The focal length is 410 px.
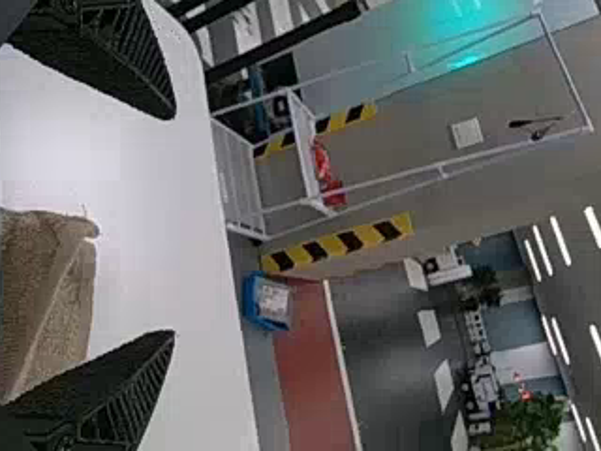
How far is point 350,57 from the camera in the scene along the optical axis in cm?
217.9

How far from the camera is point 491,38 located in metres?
1.84

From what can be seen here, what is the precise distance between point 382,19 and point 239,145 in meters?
1.02

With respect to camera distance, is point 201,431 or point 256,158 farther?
point 256,158

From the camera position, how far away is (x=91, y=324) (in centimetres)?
26.3

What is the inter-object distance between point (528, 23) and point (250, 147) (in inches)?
59.05

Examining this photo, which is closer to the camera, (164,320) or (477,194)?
(164,320)

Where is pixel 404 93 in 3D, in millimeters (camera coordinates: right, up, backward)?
(524, 664, -1992)

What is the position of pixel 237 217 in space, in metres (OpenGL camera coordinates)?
(-0.285, 0.040, -1.922)

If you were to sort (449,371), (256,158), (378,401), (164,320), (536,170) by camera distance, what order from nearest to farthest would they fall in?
(164,320) → (536,170) → (256,158) → (378,401) → (449,371)

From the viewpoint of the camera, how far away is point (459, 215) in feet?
5.85

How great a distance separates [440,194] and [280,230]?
0.81 m

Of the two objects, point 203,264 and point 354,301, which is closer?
point 203,264

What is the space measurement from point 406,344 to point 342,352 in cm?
220.6

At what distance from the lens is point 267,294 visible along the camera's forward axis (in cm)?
193.7

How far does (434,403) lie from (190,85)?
5901 mm

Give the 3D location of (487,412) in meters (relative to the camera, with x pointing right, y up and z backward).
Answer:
(3.887, -3.894, -8.099)

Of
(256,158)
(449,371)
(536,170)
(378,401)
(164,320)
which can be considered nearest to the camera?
(164,320)

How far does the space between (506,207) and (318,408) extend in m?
1.55

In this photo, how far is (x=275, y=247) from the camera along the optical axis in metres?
2.12

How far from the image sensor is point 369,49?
2.14 m

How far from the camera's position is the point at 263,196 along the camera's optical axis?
2.21 metres

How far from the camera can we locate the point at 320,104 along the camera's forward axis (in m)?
2.19
